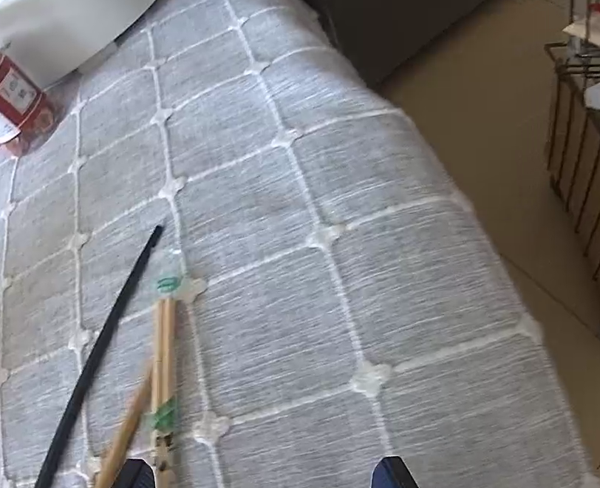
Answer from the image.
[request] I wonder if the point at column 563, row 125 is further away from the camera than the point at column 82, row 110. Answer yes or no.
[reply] Yes.
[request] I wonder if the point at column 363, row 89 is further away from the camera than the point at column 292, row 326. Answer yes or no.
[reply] Yes.
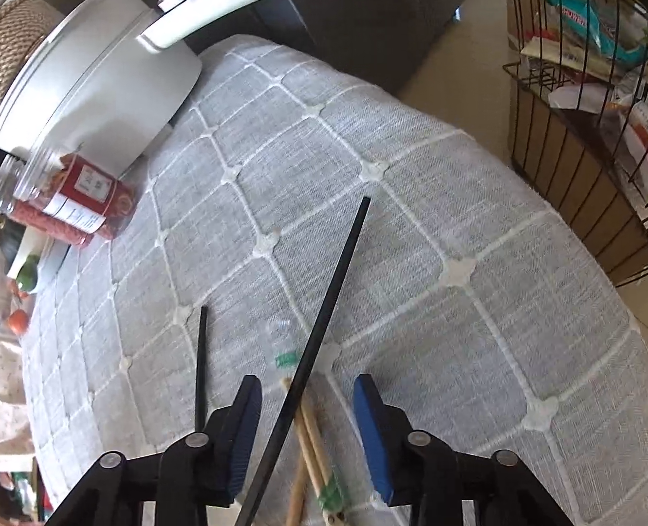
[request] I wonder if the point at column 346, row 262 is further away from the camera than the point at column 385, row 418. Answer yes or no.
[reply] Yes.
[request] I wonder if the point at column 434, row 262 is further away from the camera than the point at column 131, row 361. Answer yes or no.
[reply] No.
